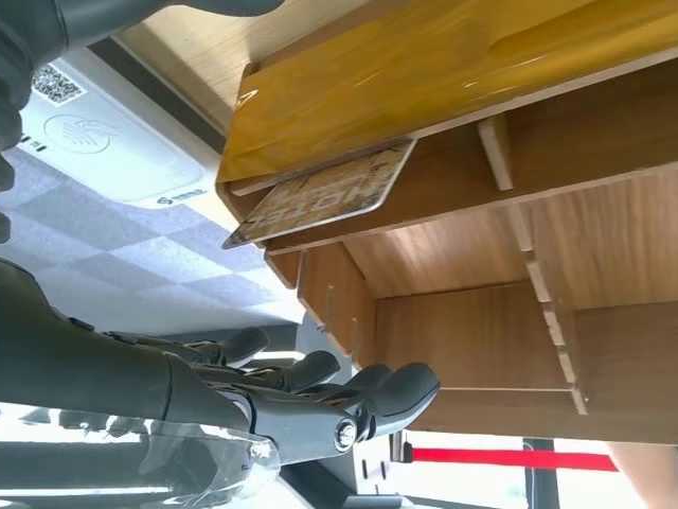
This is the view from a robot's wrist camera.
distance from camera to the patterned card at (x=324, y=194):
134 mm
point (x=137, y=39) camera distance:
200 mm
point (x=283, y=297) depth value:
3022 mm
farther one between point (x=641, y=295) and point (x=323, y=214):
Point (x=641, y=295)
